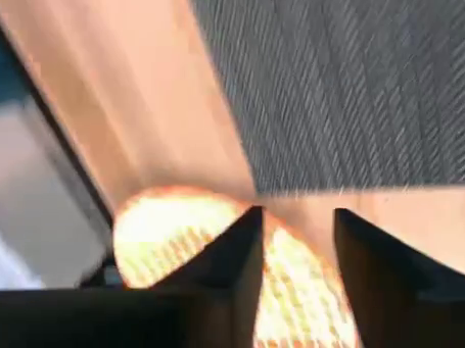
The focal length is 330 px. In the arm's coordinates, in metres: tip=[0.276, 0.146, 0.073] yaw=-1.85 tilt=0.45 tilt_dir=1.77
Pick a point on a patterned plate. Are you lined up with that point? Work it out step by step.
Patterned plate: at (163, 231)
Where the gripper would land: (353, 122)
Offset right in the picture ≈ -0.136 m
Offset up in the picture ≈ -0.116 m
Picture right, in the arm's axes = (cos(yaw), sin(yaw)) = (cos(-1.85), sin(-1.85)) = (-0.276, -0.961)
Picture up, in the arm's axes = (-sin(yaw), cos(yaw)) = (0.961, -0.276)
Move = offset right · picture right + offset up · picture up = -0.136 · (-0.276, -0.961) + (-0.116) · (0.961, -0.276) = (-0.074, 0.163) m
New position = tip + move = (0.276, 0.146) + (-0.074, 0.163) = (0.202, 0.309) m
Distance to move = √((-0.074)² + 0.163²) = 0.179 m
Lined up (within 0.02 m)? 0.179 ≥ 0.02, so no
